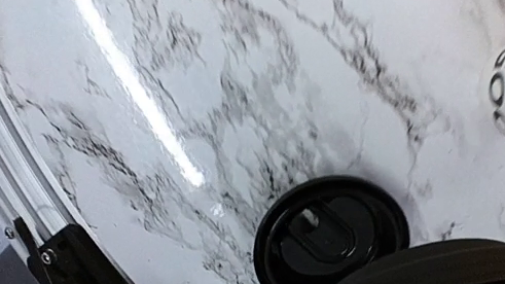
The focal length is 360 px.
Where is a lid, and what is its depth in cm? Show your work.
Pixel: (331, 225)
Opposite edges: (256, 272), (388, 195)
Apparent size = √((388 - 256)² + (272 - 195)²) = 153 px
True size ≈ 8.6 cm
Depth = focal length · true size / apparent size = 360 · 8.6 / 153 = 20.2 cm
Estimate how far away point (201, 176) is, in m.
0.21
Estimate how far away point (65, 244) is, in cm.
22.1
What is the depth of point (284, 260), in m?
0.20
